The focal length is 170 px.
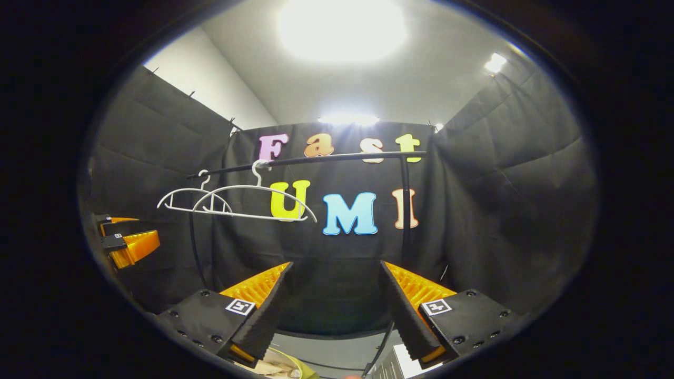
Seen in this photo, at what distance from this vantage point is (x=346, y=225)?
104.5 cm

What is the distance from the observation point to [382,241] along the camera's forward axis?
0.995m

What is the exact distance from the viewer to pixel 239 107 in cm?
198.1

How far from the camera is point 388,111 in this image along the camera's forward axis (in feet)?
8.640

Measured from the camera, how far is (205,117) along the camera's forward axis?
36.90 inches

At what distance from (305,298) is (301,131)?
1.402 metres

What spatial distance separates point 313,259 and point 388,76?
2.648m

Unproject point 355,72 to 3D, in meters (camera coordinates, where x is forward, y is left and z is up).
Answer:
(1.777, -0.242, 1.916)

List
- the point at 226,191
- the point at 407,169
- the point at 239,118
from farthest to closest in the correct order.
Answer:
the point at 239,118 > the point at 226,191 > the point at 407,169

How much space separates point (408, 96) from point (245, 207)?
284.2cm

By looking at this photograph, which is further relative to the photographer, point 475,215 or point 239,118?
point 239,118

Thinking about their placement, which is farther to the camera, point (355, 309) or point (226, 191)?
point (226, 191)

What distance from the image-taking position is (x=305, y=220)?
41.85 inches

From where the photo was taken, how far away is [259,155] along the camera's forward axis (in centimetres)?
122.4

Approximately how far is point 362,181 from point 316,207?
0.364 meters

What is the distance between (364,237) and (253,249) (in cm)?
75.1

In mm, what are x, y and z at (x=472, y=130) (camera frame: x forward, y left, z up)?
(650, -734, 394)

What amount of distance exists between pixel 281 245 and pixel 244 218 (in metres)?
0.344

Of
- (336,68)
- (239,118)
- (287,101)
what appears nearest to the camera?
(336,68)

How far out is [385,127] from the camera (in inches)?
48.61

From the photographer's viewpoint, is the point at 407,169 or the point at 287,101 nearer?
the point at 407,169

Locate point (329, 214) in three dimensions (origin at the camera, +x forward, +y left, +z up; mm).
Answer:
(1071, 57, -152)

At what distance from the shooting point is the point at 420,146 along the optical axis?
1.159 m
